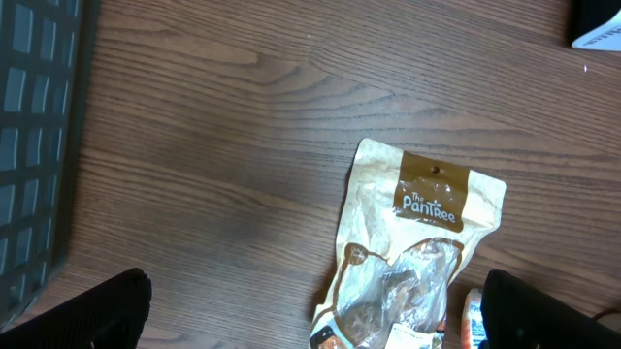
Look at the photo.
| the beige snack pouch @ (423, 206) distance to camera | 11.4 inches |
| sideways move to the beige snack pouch | right by 4.1 inches |
